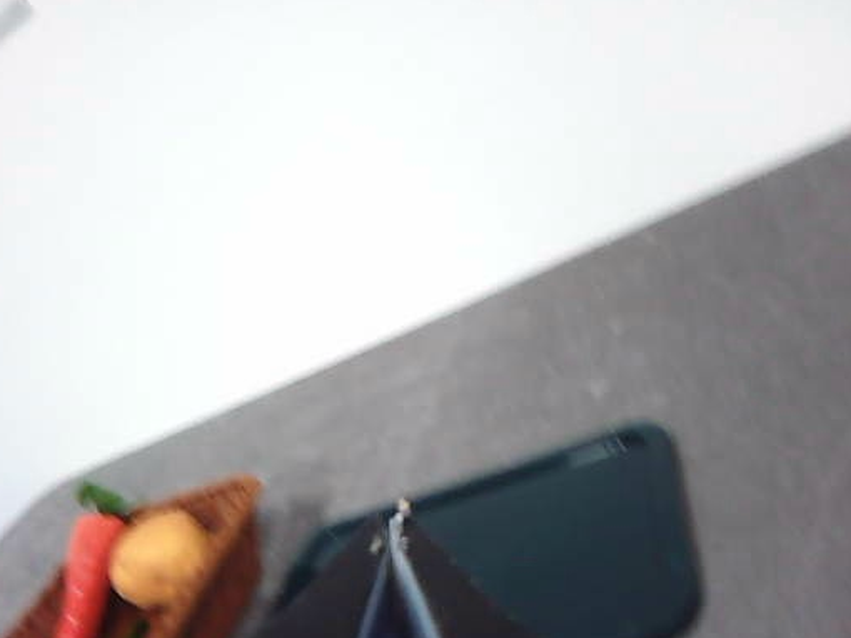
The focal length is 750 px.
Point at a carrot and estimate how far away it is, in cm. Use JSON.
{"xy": [97, 530], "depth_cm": 58.1}
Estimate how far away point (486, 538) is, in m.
0.452
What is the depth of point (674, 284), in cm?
60.5
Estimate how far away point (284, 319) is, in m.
0.876
